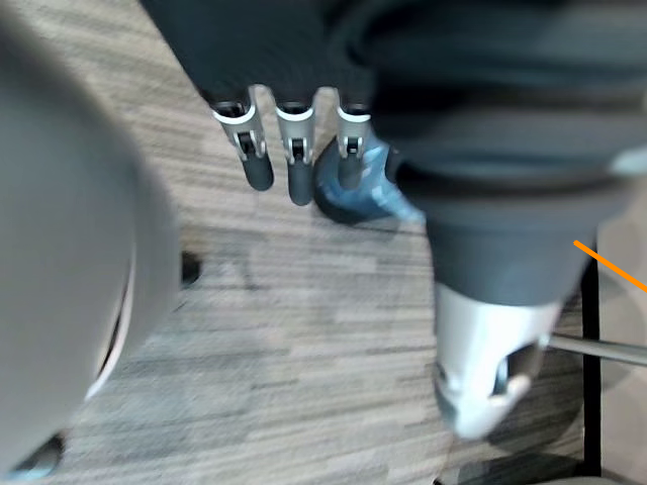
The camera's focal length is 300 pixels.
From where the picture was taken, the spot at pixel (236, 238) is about 22.8 inches away.
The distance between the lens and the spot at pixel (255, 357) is 23.1 inches.
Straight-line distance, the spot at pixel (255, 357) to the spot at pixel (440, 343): 22.8 inches.
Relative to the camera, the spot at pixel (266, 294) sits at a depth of 23.7 inches.
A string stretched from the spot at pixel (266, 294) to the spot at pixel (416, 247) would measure 15.4 inches.
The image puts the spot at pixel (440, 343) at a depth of 2.5 inches.
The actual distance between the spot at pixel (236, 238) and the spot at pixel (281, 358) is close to 9.8 inches.
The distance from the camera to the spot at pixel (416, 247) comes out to 30.4 inches.
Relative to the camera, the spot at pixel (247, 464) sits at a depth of 22.4 inches.
